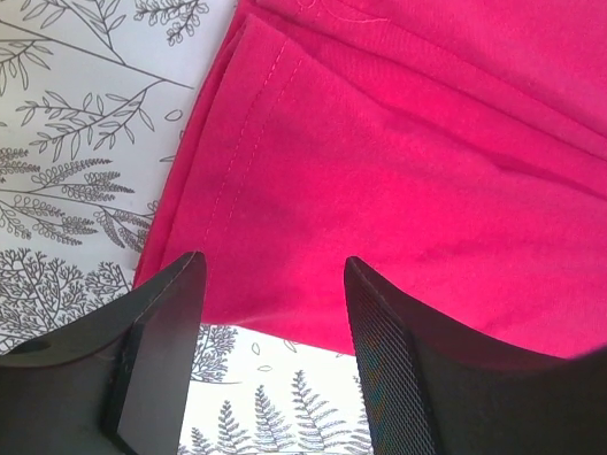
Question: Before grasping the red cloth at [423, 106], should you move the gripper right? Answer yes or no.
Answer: Yes

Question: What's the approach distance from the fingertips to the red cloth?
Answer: 6.2 centimeters

